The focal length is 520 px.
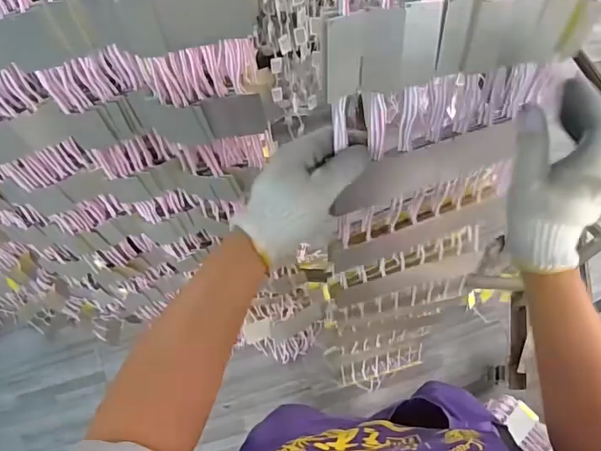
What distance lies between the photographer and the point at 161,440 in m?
0.345

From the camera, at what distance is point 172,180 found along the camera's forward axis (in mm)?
691

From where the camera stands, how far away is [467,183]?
1.956 ft

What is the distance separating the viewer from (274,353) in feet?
4.651

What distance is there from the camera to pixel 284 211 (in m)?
0.422

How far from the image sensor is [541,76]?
461 mm

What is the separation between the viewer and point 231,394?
1.441 metres

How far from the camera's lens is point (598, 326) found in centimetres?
35.5

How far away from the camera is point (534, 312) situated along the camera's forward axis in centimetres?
39.1
